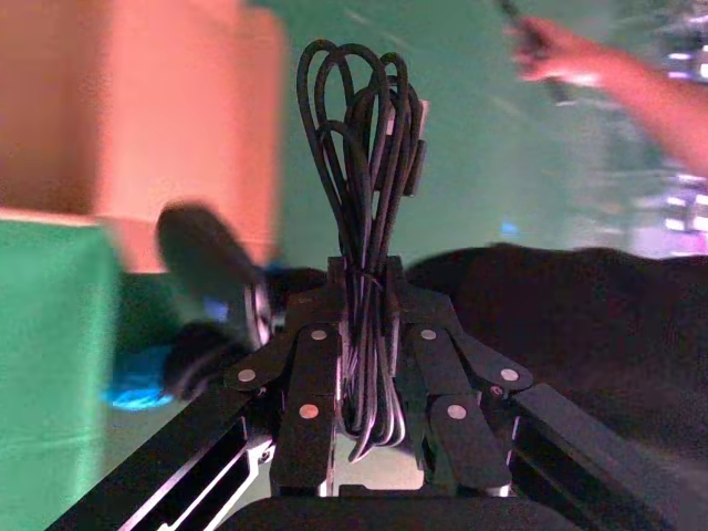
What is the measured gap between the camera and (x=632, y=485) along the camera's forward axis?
7.5 cm

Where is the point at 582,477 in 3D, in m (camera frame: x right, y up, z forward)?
(0.039, -0.036, 0.082)

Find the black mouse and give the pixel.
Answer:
(209, 272)

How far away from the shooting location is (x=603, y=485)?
0.257 ft

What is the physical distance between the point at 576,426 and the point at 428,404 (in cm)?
2.7

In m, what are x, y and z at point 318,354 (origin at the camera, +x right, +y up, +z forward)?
(-0.008, -0.019, 0.105)

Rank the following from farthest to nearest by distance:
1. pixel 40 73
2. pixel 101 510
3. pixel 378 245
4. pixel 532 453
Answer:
pixel 40 73 → pixel 378 245 → pixel 532 453 → pixel 101 510

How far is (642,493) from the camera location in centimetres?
7.4

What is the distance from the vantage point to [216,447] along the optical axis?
0.284 feet

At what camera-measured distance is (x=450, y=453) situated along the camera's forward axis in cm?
7.8

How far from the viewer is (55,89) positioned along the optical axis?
1.186 ft

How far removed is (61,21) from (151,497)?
16.40 inches

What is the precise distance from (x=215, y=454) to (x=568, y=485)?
63mm

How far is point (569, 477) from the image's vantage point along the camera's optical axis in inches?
3.35

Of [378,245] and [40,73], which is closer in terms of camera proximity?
[378,245]

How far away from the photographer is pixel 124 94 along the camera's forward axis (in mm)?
396

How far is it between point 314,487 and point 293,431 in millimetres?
12

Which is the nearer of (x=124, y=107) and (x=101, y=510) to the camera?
(x=101, y=510)
